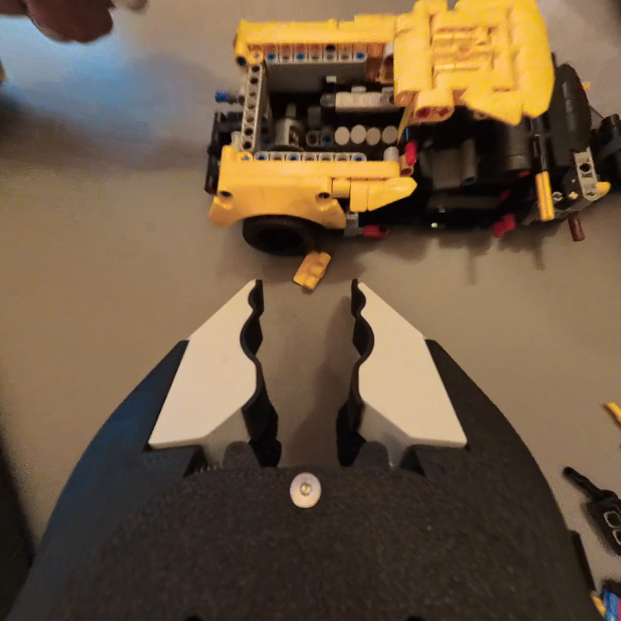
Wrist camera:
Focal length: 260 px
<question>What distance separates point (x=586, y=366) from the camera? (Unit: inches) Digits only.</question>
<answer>5.7</answer>
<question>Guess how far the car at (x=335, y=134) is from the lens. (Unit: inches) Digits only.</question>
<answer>5.4</answer>
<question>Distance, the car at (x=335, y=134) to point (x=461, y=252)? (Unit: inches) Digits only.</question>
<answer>4.0</answer>
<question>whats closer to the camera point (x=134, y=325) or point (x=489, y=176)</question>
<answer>point (x=489, y=176)</answer>
